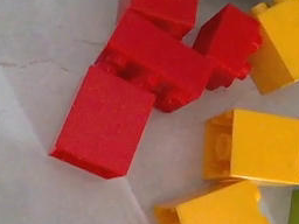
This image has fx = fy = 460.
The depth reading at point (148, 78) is 20 cm.
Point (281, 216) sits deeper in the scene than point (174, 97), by 3 cm.
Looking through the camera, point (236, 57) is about 22 cm away.
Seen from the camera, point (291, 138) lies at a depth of 22 cm.
